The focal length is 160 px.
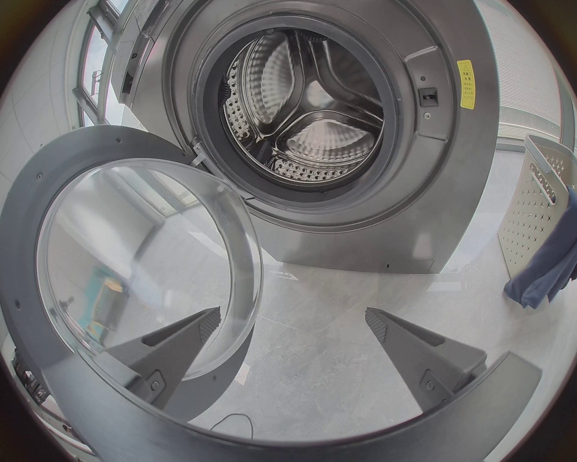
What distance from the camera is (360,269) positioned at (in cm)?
45.5

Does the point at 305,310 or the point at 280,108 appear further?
the point at 305,310

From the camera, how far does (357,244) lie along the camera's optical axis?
13.82 inches

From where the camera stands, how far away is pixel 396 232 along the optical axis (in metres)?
0.272

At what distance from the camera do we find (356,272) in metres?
0.489

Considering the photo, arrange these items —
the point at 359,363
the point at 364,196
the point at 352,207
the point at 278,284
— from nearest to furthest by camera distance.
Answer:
the point at 364,196, the point at 352,207, the point at 359,363, the point at 278,284

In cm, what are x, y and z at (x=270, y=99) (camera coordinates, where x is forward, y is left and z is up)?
(40.5, 6.0, 41.6)

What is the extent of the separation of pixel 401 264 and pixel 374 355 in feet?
0.836

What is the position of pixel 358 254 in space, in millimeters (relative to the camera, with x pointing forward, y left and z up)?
(391, -184, -63)

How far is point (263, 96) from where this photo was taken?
40.7cm

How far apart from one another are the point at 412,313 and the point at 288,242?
1.356 feet

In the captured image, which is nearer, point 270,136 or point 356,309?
point 356,309

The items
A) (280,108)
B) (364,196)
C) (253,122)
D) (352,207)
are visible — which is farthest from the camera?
(253,122)

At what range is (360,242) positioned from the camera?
343 mm

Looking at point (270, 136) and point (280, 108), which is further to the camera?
point (270, 136)

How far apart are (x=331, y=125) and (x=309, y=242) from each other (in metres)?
0.357

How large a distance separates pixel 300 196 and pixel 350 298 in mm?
351

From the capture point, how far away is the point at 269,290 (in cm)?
61.4

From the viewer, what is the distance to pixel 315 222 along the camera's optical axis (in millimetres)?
342

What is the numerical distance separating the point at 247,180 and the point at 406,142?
291mm

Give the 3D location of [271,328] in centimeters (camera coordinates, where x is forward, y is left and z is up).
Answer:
(50.6, 6.4, -35.0)

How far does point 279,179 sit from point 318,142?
0.735ft

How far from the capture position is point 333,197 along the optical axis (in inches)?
10.90
